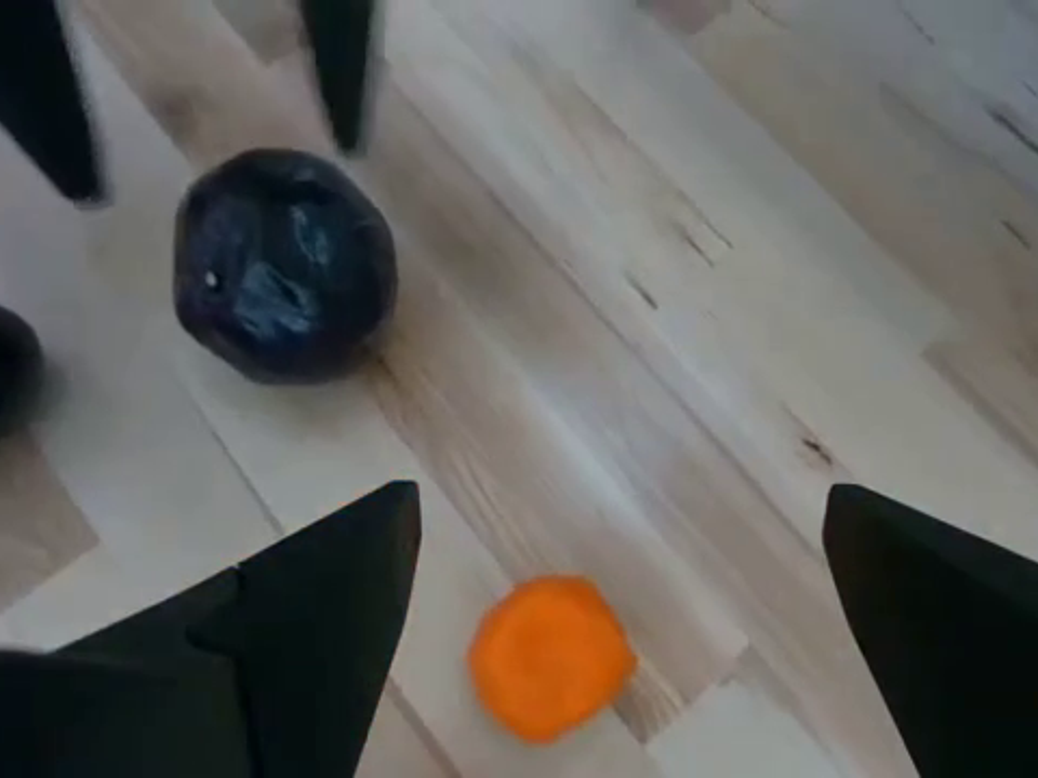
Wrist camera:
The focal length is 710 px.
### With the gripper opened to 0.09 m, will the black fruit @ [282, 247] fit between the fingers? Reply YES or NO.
YES

